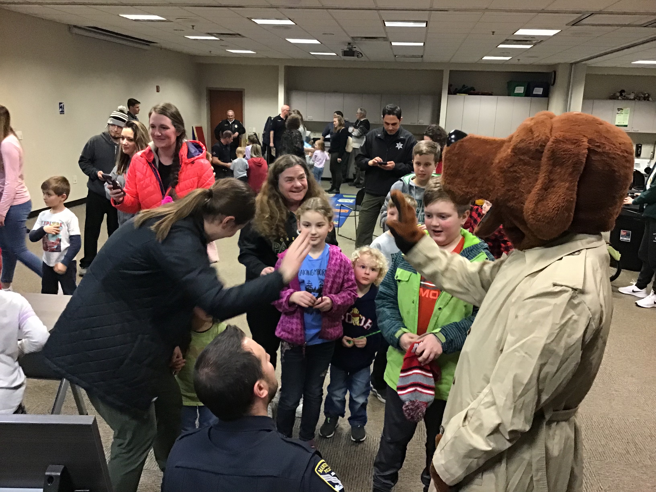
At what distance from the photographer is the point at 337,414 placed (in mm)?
2609

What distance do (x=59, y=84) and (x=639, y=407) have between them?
9086 millimetres

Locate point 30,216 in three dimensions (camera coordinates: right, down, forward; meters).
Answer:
(-4.62, -0.46, 7.58)

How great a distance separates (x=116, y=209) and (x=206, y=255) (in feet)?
11.5

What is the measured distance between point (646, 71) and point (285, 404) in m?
13.5

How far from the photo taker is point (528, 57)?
34.8ft

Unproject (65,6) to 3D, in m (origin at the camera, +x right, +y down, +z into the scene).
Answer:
(-3.59, -3.28, 6.68)

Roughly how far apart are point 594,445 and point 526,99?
11594 mm

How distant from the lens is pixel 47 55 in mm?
7887

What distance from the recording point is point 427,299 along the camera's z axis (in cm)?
193

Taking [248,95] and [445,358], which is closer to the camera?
[445,358]

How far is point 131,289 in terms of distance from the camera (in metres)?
1.58

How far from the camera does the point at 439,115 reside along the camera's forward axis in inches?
517

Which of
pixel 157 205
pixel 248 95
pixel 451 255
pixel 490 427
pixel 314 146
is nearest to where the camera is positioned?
pixel 490 427

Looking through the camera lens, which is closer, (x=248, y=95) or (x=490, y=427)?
(x=490, y=427)

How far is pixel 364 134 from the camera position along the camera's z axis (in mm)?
11461

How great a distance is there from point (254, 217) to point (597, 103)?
1260cm

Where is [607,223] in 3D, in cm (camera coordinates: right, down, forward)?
(60, -5, 106)

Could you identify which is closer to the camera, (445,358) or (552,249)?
(552,249)

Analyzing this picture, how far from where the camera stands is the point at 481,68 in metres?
12.6

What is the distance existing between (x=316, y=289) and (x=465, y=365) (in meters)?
1.14

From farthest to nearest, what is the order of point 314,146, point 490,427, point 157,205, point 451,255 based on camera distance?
1. point 314,146
2. point 157,205
3. point 451,255
4. point 490,427

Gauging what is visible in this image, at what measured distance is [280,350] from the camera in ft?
10.5
